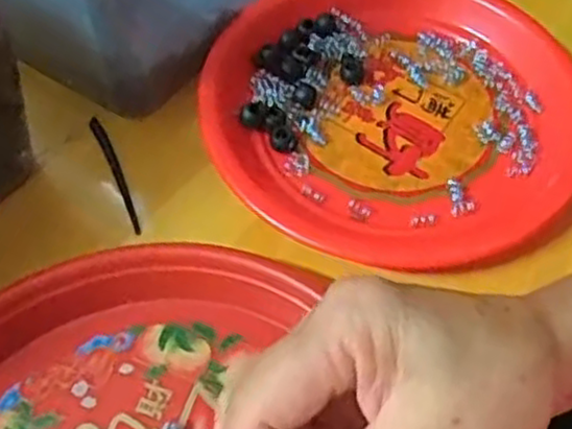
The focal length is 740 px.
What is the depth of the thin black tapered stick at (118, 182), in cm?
41.6
